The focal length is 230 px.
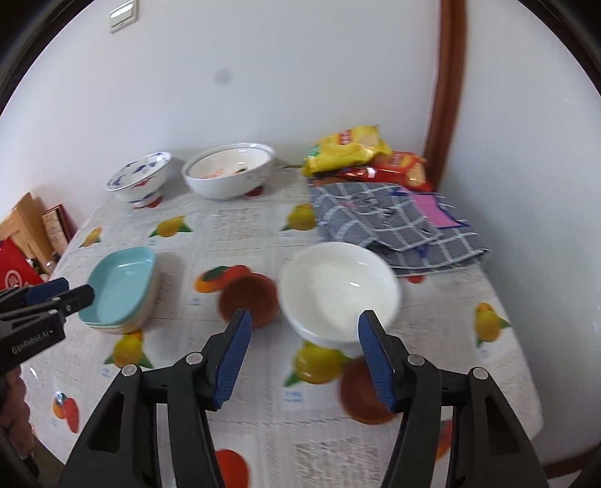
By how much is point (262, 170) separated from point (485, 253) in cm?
40.9

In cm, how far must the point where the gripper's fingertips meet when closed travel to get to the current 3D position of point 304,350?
12.6

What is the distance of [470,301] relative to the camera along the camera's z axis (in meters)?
0.273

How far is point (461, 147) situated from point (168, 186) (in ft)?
2.484

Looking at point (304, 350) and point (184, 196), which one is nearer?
point (304, 350)

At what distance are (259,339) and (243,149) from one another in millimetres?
436

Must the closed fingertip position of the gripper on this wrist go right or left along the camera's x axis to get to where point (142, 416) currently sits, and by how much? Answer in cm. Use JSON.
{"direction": "left", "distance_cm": 5.3}

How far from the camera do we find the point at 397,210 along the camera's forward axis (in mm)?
361

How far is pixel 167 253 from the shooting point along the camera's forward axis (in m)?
0.334

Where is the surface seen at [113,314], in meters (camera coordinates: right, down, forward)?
(-0.275, 0.084, 0.238)

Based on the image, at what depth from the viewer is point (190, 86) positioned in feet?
1.271

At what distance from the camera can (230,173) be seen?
1.635ft

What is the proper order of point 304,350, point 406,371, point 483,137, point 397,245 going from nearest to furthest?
point 406,371 < point 304,350 < point 397,245 < point 483,137

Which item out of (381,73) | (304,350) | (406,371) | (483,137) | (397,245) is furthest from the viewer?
(381,73)

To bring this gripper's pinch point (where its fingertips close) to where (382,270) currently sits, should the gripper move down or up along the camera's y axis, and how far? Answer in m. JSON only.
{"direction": "up", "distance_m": 0.021}

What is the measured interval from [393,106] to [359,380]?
60.1 cm

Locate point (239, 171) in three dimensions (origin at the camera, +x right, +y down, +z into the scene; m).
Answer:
(-0.156, -0.198, 0.502)

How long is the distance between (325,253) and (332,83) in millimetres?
437

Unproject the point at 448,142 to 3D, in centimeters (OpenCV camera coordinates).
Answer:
(38.5, -30.6, 48.1)

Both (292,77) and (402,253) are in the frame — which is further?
(292,77)

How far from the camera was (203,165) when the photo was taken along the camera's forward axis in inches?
18.37

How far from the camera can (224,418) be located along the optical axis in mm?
178

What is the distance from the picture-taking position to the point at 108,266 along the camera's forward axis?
0.918ft

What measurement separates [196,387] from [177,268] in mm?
298

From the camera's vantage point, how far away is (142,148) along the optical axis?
1.512ft

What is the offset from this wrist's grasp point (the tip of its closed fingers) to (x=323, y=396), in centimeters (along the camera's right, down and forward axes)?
(1.7, 10.4, 7.1)

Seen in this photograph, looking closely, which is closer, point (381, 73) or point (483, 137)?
point (483, 137)
